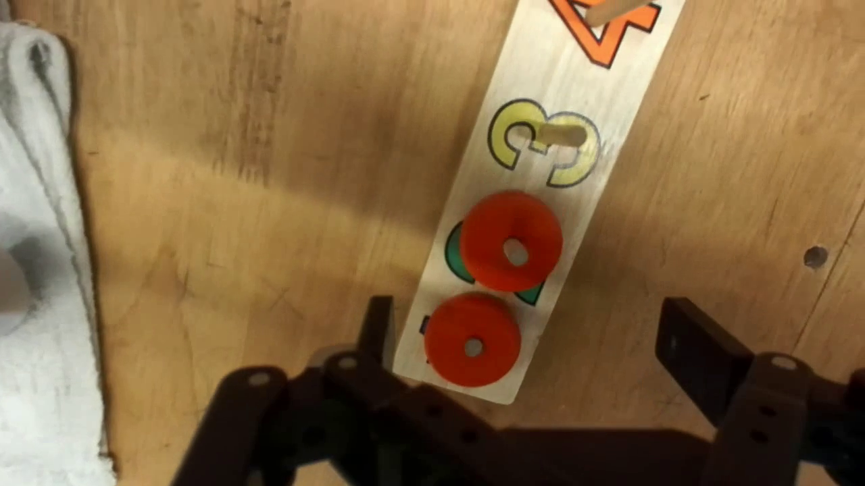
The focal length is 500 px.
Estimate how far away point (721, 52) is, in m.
0.183
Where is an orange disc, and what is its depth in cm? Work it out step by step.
Pixel: (473, 331)
Edge pixels: (424, 339), (520, 339)
Size in pixels = 520 - 424 = 96 px
Real size: about 3.7 cm
Depth = focal length * real size / size in pixels = 500 * 3.7 / 96 = 19.3 cm
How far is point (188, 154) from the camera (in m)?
0.188
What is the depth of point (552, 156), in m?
0.187
